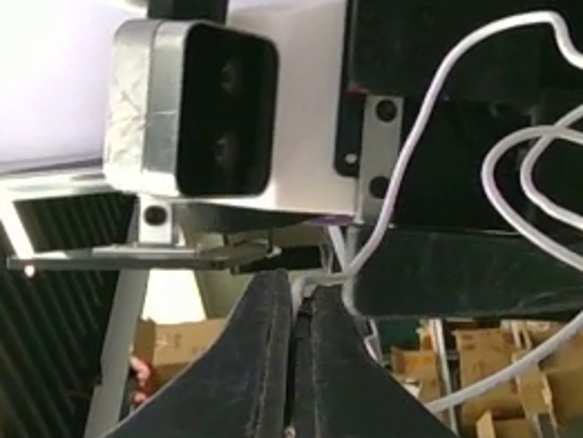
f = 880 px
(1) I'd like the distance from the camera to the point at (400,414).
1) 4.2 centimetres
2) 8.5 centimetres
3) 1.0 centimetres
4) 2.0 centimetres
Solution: 2
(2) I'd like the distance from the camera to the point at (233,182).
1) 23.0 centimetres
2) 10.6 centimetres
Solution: 1
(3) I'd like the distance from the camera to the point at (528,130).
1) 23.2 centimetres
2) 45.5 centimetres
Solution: 1
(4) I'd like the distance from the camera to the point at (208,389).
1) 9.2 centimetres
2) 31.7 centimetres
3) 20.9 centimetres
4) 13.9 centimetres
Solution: 1
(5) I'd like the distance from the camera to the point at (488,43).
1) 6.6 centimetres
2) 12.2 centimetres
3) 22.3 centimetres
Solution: 3
